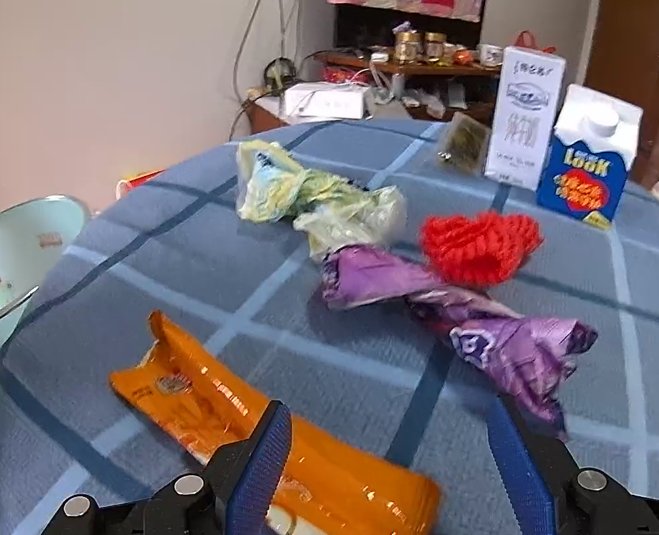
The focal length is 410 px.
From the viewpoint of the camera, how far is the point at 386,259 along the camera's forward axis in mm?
196

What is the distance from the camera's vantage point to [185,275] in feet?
0.781

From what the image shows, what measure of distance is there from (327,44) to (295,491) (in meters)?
1.742

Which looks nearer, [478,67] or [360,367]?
[360,367]

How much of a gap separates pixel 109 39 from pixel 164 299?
1.304m

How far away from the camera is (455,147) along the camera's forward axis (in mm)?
384

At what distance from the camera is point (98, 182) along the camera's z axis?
1.267m

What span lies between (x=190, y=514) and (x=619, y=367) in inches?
8.30

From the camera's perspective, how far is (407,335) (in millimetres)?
199

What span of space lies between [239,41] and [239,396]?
4.969 ft

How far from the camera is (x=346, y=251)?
0.689 ft

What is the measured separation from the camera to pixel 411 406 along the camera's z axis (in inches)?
6.44

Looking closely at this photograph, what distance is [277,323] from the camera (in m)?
0.208

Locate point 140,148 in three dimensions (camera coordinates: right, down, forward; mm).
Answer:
(-689, -434, 1313)

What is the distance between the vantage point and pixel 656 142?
7.698 ft

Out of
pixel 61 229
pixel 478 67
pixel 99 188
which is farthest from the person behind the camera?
pixel 478 67

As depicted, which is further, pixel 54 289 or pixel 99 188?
pixel 99 188

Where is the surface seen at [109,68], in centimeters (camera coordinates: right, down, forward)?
(-75.3, -67.1, 109.8)

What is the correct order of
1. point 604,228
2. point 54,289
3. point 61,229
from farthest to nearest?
1. point 61,229
2. point 604,228
3. point 54,289

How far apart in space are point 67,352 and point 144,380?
0.056 m

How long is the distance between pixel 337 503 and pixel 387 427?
4.6 centimetres

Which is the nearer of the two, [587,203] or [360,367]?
[360,367]

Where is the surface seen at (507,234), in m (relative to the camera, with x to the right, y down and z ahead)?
(0.084, -0.017, 0.180)
